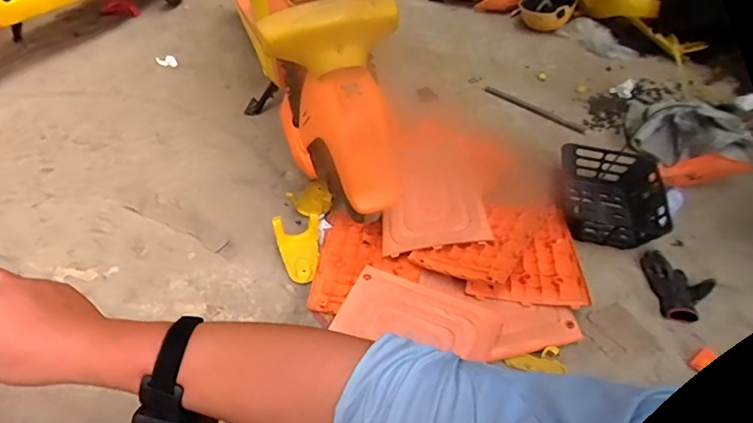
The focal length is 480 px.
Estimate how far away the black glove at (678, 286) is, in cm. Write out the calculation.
Edge pixels: (639, 259), (708, 294)
Real span ≈ 20.7 cm
Apparent span = √((708 − 639)² + (294 − 259)²) = 77 px
Depth = focal length × real span ÷ apparent span = 480 × 20.7 ÷ 77 = 129.0 cm
